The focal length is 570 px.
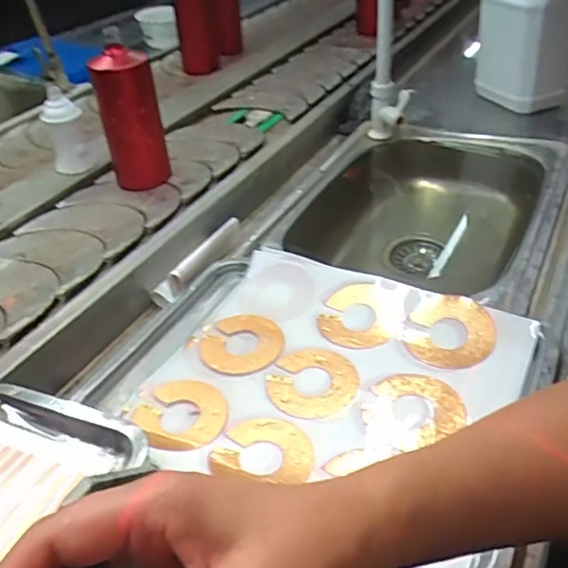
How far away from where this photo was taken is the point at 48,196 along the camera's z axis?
32.45 inches

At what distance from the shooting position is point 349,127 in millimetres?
1059

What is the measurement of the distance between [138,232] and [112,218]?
0.066 meters

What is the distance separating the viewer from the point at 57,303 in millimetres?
636

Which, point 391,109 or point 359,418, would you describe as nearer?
point 359,418

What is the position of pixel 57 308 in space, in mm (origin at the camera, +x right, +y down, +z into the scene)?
(-252, 27, 630)

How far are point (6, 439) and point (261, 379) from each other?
0.716 feet

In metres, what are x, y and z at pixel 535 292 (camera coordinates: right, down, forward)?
(0.262, 0.009, 0.589)

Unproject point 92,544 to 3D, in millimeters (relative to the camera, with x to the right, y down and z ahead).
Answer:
(-66, 90, 195)

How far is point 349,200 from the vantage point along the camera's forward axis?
105.0cm

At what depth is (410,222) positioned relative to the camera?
2.910 ft

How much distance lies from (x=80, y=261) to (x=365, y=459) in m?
0.422

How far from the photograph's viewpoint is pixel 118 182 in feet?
2.878

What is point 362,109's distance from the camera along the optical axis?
3.372ft

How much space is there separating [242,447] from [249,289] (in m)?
0.217

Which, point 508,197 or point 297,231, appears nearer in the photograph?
point 508,197

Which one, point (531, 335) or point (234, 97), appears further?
point (234, 97)

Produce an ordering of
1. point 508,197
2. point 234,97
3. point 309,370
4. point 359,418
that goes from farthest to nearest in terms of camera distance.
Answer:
point 234,97 → point 508,197 → point 309,370 → point 359,418

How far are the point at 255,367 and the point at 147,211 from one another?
1.131ft

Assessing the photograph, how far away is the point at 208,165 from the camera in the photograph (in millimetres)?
884

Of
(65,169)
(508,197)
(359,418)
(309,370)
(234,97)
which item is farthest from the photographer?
(234,97)

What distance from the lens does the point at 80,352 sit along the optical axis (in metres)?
0.633

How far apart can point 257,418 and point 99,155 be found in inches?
21.77
